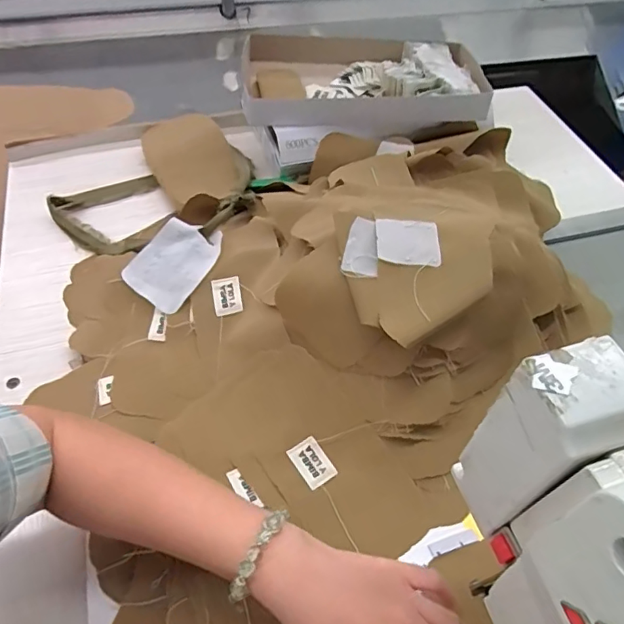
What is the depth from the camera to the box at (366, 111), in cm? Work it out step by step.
Edge pixels: (241, 80), (492, 94)
Actual size across the view ~ 34.7 cm
Size in the image = sqrt((492 - 241)**2 + (94 - 80)**2) = 251 px
Focal length ~ 510 px
Depth = focal length * actual size / size in the image = 510 * 34.7 / 251 = 70.5 cm
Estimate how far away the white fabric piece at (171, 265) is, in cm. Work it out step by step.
Edge pixels: (220, 231), (156, 309)
Actual size across the view ~ 10.5 cm
Size in the image = sqrt((220 - 156)**2 + (309 - 231)**2) = 101 px
Depth = focal length * actual size / size in the image = 510 * 10.5 / 101 = 53.0 cm
